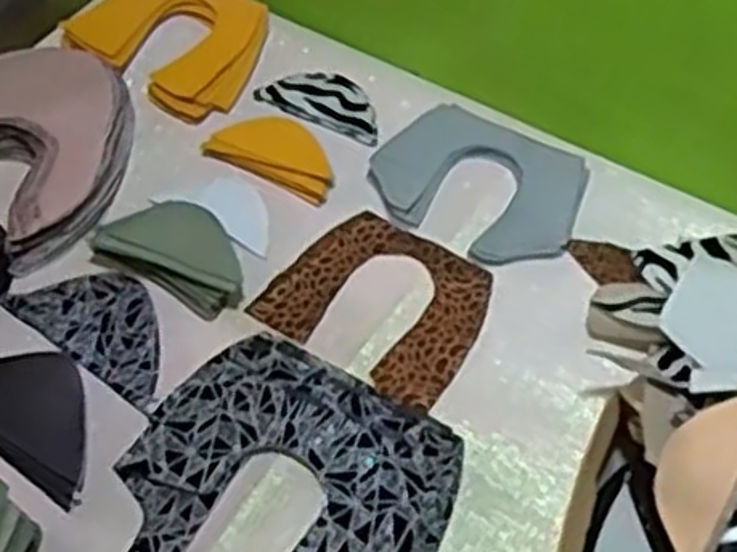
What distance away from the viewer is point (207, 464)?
66.2 centimetres

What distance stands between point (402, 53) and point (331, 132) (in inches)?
4.47

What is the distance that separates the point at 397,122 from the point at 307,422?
11.01 inches

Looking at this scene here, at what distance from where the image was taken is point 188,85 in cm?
85.5

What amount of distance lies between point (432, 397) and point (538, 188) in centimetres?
18.5

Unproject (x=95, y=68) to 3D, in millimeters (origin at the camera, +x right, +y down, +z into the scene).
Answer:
(-221, -168, 811)

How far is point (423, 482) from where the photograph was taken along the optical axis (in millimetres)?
646

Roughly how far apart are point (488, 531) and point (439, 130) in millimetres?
316

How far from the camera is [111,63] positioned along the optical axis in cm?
86.3

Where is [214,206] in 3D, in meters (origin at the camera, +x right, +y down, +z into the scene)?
(-0.118, -0.054, 0.779)

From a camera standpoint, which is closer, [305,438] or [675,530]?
[675,530]

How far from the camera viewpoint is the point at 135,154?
815mm

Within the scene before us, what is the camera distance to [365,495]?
63.9 centimetres

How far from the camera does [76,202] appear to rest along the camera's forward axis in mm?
758

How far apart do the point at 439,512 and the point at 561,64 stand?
0.35 meters

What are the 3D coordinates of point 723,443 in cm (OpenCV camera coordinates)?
(17.9, 8.3, 55.9)

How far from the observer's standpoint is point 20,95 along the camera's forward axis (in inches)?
31.84

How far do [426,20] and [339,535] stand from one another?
40.9 centimetres

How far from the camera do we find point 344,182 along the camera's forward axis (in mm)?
796
